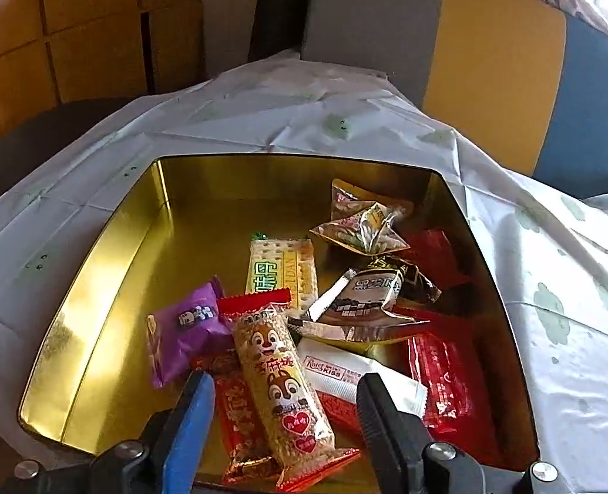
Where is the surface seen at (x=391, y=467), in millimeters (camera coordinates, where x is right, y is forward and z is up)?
(22, 73, -52)

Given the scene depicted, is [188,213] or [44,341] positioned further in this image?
[188,213]

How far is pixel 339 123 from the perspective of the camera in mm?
493

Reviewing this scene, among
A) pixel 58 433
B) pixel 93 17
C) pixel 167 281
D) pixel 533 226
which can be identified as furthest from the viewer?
pixel 93 17

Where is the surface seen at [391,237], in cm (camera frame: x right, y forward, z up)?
(6.8, 27.6, 0.8)

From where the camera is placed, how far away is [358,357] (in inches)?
7.78

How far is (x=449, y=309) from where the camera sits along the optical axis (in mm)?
253

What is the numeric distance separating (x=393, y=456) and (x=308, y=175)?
0.29 meters

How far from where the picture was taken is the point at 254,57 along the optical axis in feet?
3.51

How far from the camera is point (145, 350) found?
0.721 ft

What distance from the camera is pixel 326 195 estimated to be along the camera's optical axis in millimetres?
347

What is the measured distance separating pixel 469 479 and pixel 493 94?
1.03 m

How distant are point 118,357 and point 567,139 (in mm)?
1132

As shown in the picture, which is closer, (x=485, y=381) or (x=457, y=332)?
(x=485, y=381)

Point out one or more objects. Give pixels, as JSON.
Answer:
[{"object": "white sachet", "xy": [358, 375]}]

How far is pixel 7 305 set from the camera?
0.23 meters

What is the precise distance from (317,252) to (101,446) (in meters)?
0.21

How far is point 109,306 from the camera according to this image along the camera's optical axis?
241 mm
